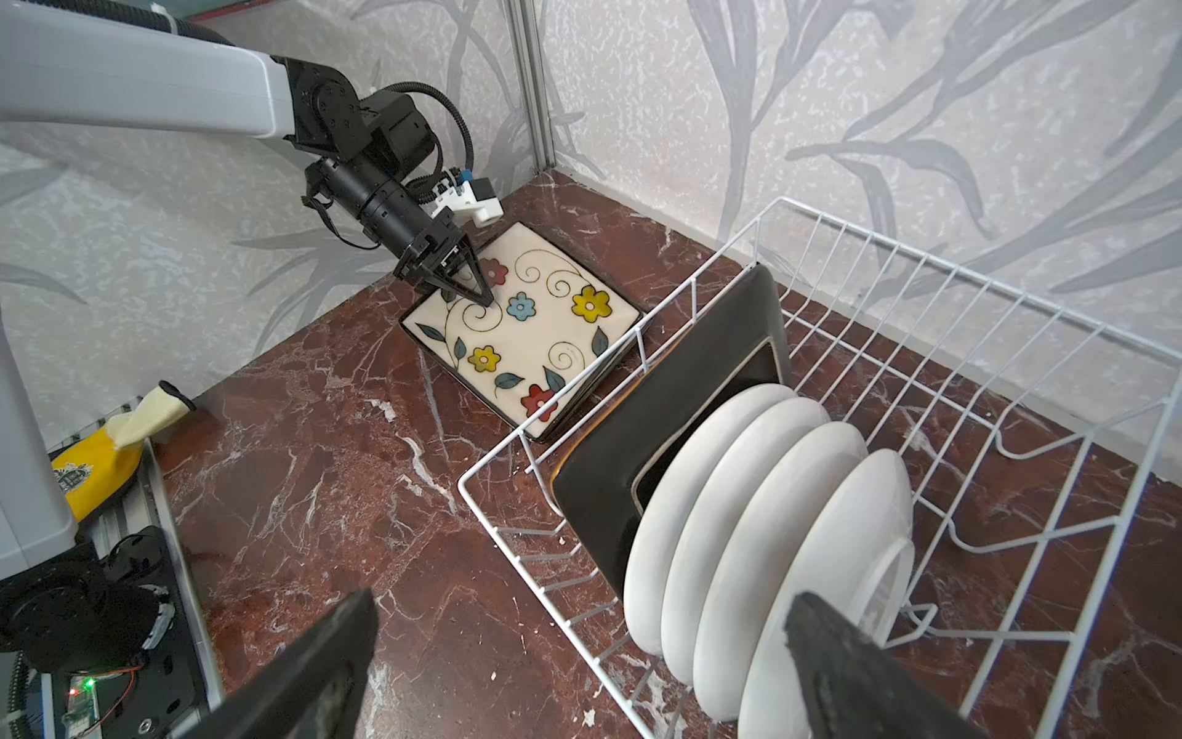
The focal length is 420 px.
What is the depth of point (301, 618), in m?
0.387
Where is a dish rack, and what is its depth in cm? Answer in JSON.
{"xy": [933, 355], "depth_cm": 46.9}
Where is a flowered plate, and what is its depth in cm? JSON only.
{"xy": [519, 347], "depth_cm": 50.2}
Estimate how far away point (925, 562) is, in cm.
34.9
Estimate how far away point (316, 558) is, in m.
0.417
